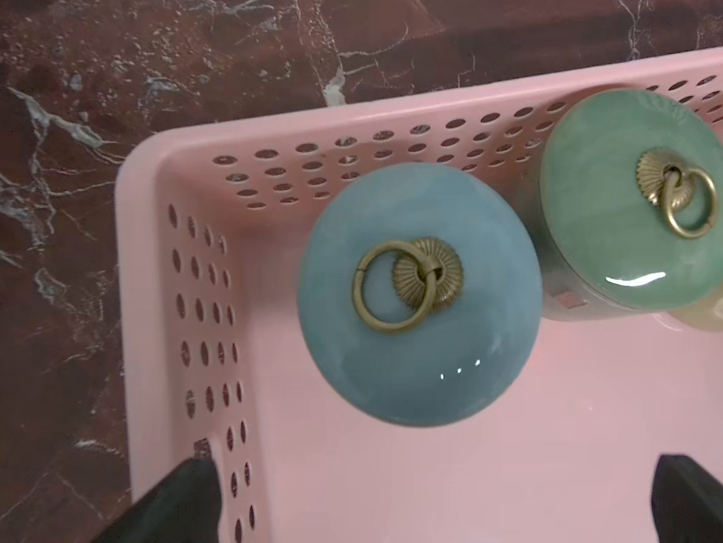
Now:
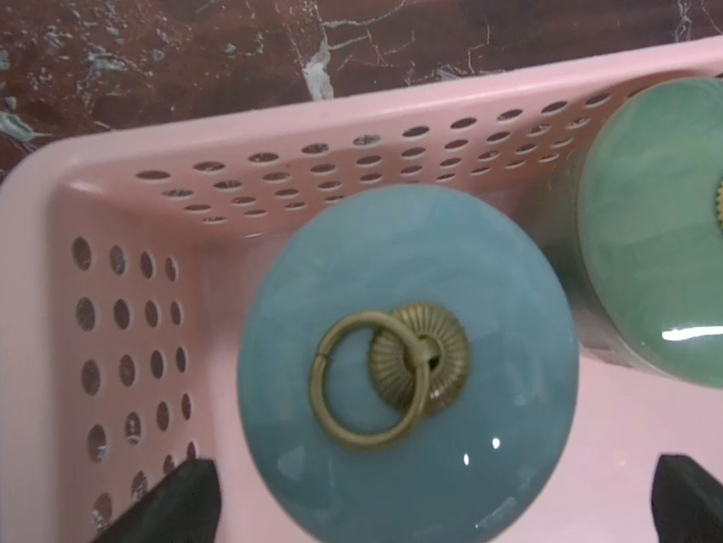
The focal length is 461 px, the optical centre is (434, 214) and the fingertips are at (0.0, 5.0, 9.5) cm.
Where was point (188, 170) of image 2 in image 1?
[250, 157]
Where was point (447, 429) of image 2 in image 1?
[448, 323]
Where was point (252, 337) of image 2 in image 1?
[310, 263]
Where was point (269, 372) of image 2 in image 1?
[324, 284]
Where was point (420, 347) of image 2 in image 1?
[429, 262]
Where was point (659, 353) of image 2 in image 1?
[600, 282]
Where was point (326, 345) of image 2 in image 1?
[364, 263]
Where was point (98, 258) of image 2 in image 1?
[181, 222]
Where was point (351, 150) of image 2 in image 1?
[371, 144]
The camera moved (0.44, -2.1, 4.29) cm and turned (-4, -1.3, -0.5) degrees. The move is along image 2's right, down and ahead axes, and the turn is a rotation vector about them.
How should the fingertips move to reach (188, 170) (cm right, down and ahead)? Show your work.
Match in image 1: (250, 157)
Lens distortion: small
With the camera's turn undone = (250, 157) rotated by (4, 1.3, 0.5) degrees = (261, 123)
Disparity in x = 261 - 188 = 73 px
Pixels from centre = 261 - 434 = -173 px
Depth = (focal length × move right - pixels from centre × move ahead) / disparity = (461 × 0.44 - (-173) × 4.29) / 73 = (202.84 - (-742.17)) / 73 = 945.01 / 73 = 12.9 cm
Right of the camera = (x - centre x) × depth / focal length = (188 - 434) × 12.9 / 461 = -6.9 cm
Down from the camera = (y - centre y) × depth / focal length = (170 - 214) × 12.9 / 461 = -1.2 cm
Offset = (right, down, depth) - fingertips = (-6.9, -1.2, 12.9) - (0.0, 5.0, 9.5) = (-6.9, -6.2, 3.4) cm
Between the fingers? no
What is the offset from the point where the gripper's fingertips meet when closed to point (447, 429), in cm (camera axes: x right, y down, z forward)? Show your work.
Match in image 1: (448, 323)
Lens distortion: small
With the camera's turn undone = (448, 323) rotated by (4, 1.3, 0.5) degrees = (457, 290)
Disparity in y = 290 - 429 = -139 px
Pixels from centre = 290 - 214 = 76 px
Depth = (focal length × move down - pixels from centre × move ahead) / disparity = (461 × (-2.1) - 76 × 4.29) / (-139) = (-968.1 - 326.04) / (-139) = -1294.14 / (-139) = 9.3 cm
Right of the camera ≈ 0.3 cm
Down from the camera ≈ 4.1 cm
Offset = (right, down, depth) - fingertips = (0.3, 4.1, 9.3) - (0.0, 5.0, 9.5) = (0.3, -0.9, -0.2) cm
Between the fingers? yes
